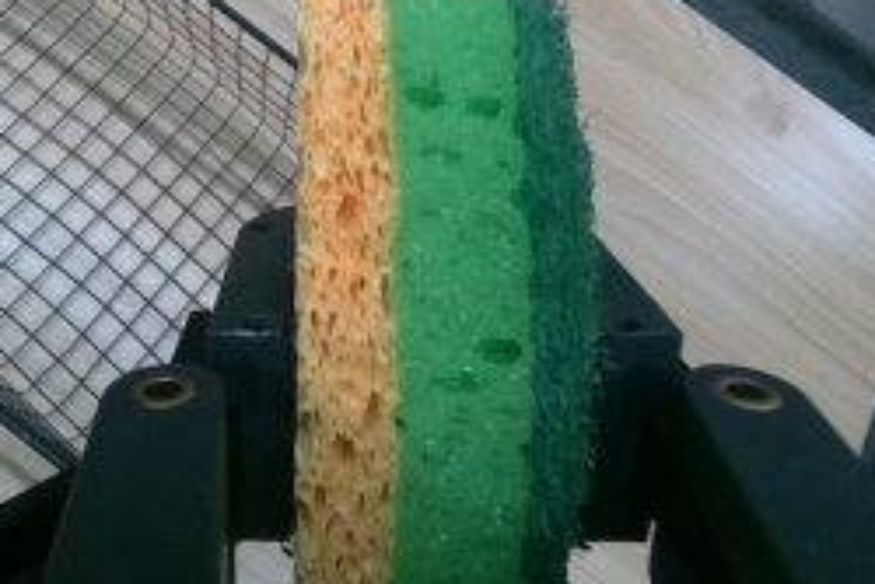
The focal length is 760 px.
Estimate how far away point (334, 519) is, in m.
0.07
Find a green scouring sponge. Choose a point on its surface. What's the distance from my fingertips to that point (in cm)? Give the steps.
Where the fingertips would meet: pixel (401, 264), depth ≈ 11.2 cm
Green scouring sponge: pixel (449, 319), depth ≈ 6.5 cm
Ahead = object depth − fingertip depth = 6.5 − 11.2 = -4.7 cm
Right of the fingertips ≈ 0.0 cm
Down from the fingertips ≈ 0.2 cm
Straight-line distance = √(ahead² + right² + down²) = √((-4.7)² + 0.0² + 0.2²) = 4.7 cm
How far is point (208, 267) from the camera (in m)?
0.30
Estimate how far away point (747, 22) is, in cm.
123.4
